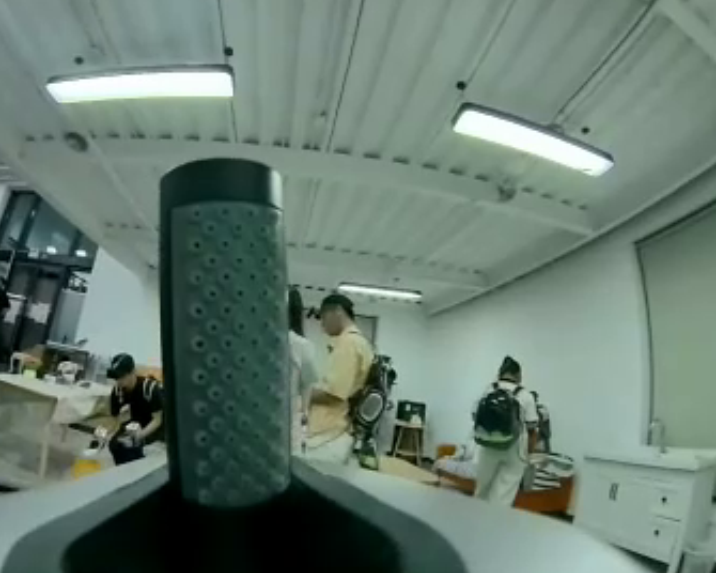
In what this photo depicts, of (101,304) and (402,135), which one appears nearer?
(402,135)

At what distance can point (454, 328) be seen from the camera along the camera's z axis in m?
5.672

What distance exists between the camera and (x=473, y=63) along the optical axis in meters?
1.795

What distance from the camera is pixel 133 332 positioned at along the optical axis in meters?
3.738

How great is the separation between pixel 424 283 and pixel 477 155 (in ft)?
8.509

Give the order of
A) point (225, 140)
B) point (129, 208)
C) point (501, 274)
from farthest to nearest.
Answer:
1. point (501, 274)
2. point (129, 208)
3. point (225, 140)

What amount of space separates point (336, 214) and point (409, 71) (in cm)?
186.6

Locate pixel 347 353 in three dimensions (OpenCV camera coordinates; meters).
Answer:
(-0.047, 0.345, 1.678)

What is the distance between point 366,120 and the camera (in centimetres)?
226.4

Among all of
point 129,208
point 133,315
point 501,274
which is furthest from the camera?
point 501,274

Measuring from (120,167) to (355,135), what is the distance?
227.9 cm

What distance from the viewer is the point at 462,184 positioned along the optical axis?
2785mm

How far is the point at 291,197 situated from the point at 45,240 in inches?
162.24

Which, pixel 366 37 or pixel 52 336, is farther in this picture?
pixel 52 336

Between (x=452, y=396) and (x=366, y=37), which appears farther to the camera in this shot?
(x=452, y=396)

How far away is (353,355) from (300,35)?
1786 mm

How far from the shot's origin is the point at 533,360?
3976 millimetres

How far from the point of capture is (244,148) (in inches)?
93.16

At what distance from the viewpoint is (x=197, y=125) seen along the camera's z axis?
84.18 inches

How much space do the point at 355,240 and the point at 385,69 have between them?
245.9 cm

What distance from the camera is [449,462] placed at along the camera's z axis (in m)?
4.052

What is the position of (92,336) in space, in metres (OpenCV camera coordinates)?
(-3.726, 0.744, 3.535)

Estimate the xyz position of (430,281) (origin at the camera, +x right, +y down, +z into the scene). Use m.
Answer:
(1.022, -0.075, 4.769)
